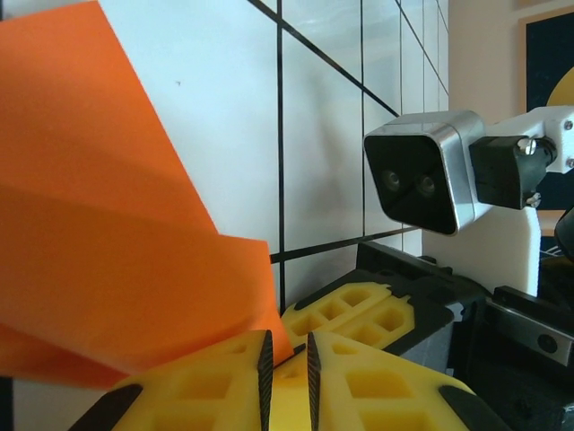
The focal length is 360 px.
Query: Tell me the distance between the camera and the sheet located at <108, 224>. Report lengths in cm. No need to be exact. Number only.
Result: 8
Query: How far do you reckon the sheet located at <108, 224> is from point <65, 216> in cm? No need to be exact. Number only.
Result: 1
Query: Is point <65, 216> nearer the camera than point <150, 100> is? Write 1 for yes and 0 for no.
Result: 1
